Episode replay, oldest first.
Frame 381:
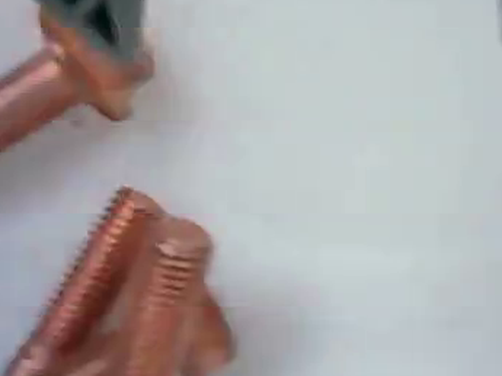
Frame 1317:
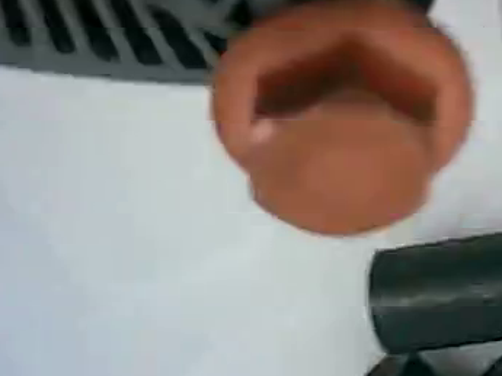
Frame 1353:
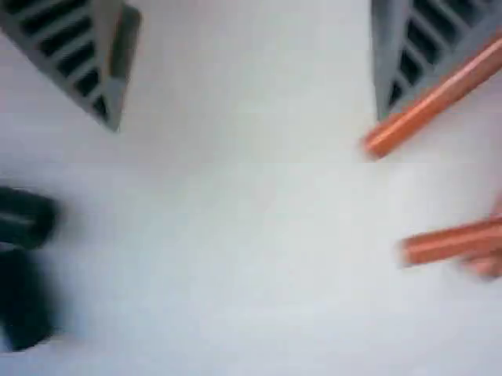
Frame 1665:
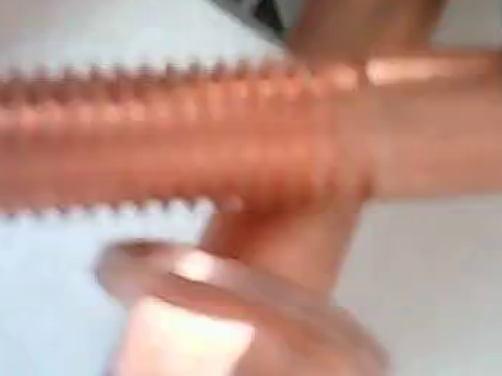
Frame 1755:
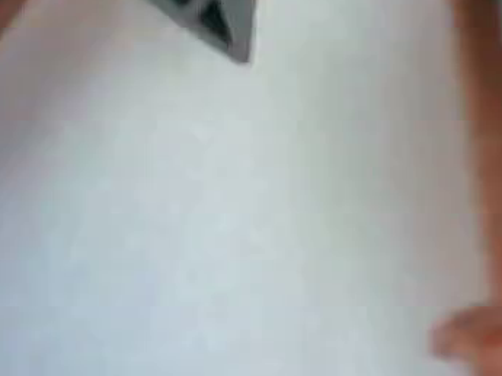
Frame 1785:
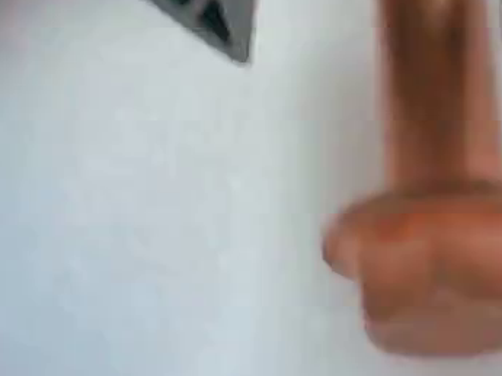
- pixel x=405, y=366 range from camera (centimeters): 16
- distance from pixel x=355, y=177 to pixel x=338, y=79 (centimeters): 2
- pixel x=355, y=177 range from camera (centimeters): 15
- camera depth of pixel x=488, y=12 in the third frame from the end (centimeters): 12
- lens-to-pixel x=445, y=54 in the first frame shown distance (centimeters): 23
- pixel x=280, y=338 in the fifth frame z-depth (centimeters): 16
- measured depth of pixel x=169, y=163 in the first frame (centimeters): 23
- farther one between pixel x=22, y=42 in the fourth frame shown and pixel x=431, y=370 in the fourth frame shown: pixel x=431, y=370 in the fourth frame shown
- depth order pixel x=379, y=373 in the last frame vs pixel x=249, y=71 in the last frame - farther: pixel x=379, y=373 in the last frame
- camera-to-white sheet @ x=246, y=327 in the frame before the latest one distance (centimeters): 16
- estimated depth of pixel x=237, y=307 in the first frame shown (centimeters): 22
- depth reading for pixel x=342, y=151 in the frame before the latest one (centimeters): 14
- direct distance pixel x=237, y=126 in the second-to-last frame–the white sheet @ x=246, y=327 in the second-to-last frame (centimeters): 5
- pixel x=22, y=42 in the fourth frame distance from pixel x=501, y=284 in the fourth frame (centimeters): 11
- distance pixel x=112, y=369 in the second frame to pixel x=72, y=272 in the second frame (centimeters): 3
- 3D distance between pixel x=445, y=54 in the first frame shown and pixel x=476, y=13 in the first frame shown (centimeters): 2
